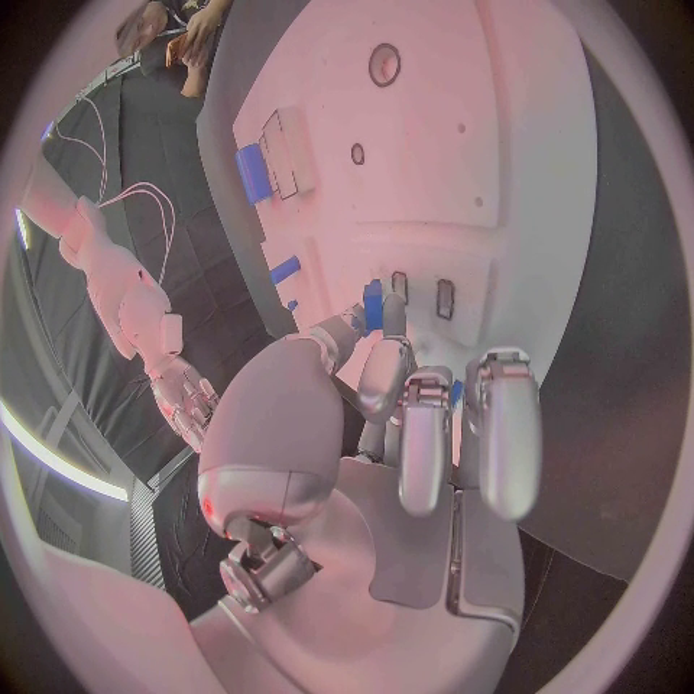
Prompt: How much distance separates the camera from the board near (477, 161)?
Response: 0.063 meters

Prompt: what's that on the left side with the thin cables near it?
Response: that's another robot arm with a jointed hand at its end.

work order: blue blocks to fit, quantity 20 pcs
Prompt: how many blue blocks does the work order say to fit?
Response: the work order says 20 pcs.

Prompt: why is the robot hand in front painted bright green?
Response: it isn't green, the robot hand is a silvery grey.

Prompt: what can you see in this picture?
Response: a silvery robot hand, a pale board with holes and slots, some blue pieces, another robot arm, thin cables and a person's hands.

